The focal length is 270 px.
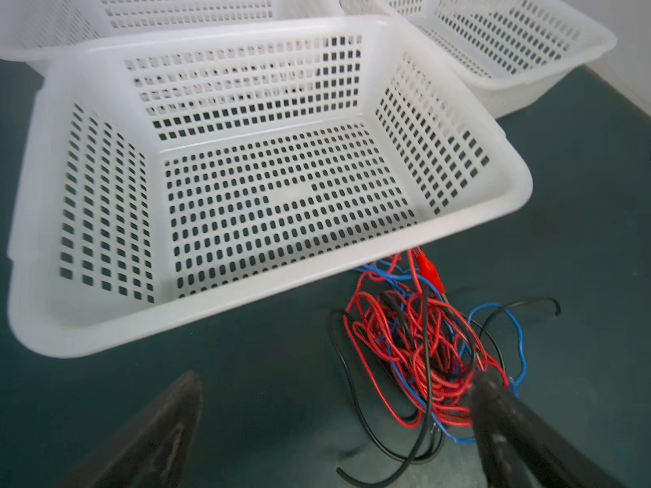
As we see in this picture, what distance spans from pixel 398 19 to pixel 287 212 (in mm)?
244

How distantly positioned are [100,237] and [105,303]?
4.9 cm

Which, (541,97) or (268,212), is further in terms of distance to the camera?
(541,97)

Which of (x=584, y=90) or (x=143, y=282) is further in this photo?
(x=584, y=90)

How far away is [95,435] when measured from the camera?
0.684ft

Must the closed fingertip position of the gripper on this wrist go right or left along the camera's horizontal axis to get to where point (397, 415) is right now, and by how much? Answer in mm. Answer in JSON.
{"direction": "right", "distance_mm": 55}

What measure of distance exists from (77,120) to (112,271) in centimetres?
12.1

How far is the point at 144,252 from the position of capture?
0.25 metres

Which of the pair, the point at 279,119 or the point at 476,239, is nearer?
the point at 476,239

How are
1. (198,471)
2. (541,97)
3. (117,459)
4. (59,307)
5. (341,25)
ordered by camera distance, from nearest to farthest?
(117,459)
(59,307)
(198,471)
(341,25)
(541,97)

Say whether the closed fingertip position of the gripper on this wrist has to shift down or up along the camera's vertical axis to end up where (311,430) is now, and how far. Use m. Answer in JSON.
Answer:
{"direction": "down", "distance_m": 0.087}

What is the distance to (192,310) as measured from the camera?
15.1 centimetres

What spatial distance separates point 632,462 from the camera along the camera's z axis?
0.22m

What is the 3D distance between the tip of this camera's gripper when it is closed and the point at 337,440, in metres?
0.15

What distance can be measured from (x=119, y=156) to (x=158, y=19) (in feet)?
1.01

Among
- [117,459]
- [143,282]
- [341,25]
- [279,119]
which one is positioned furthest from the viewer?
[279,119]

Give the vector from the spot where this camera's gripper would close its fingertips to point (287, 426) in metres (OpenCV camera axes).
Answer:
(-0.031, 0.084, 0.122)

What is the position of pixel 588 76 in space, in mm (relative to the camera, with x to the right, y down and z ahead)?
(493, -293, 488)

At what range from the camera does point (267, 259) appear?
0.27m

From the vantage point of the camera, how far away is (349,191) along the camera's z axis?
12.73 inches

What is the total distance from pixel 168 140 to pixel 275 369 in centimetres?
25.8

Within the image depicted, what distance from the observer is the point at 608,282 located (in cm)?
29.2

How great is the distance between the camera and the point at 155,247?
267 mm

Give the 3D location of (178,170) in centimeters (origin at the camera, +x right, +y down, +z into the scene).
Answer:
(-16.7, -7.9, 31.5)

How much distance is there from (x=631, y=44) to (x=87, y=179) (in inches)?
33.81

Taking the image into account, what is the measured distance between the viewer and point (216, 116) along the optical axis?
1.023 feet

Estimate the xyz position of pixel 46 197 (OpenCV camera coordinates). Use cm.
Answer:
(-17.4, -2.7, 17.4)
